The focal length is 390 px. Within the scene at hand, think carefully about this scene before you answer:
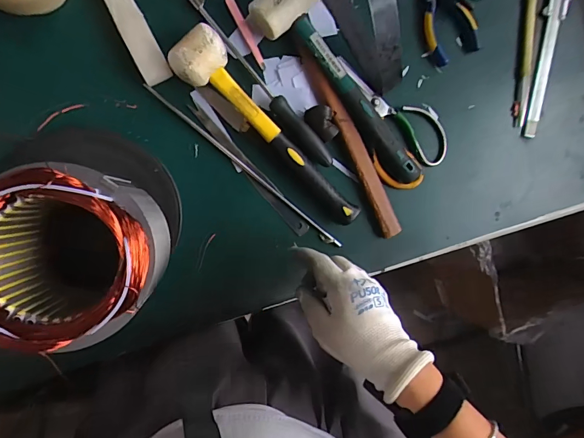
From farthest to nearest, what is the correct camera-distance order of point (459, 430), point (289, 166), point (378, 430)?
1. point (289, 166)
2. point (378, 430)
3. point (459, 430)

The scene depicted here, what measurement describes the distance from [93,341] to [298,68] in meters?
0.375

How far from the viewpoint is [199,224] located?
0.506m

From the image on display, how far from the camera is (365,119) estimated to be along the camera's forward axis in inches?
19.03

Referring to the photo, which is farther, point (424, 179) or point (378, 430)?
point (424, 179)

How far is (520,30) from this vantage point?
54.0 cm

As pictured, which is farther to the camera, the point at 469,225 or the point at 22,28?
the point at 469,225

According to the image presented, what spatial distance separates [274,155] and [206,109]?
0.325 ft

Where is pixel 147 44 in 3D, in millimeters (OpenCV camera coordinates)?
(-166, -202, 455)

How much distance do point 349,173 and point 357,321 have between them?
229mm

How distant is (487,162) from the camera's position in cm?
55.8

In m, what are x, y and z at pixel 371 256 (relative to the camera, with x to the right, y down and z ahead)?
(0.109, 0.051, 0.538)

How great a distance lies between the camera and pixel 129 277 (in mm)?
312

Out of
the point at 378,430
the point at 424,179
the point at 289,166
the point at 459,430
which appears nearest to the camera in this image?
the point at 459,430

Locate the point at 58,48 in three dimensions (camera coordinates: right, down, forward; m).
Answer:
(-0.262, -0.192, 0.444)

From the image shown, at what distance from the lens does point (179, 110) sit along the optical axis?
0.472 m

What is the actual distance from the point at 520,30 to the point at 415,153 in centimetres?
22.6

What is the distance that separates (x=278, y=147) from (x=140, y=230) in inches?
8.07

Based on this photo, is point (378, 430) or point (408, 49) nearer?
point (378, 430)

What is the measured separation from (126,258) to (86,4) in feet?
1.043

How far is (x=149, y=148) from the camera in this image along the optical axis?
471mm

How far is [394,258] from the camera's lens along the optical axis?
1.752 ft

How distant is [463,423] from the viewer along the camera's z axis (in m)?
0.309
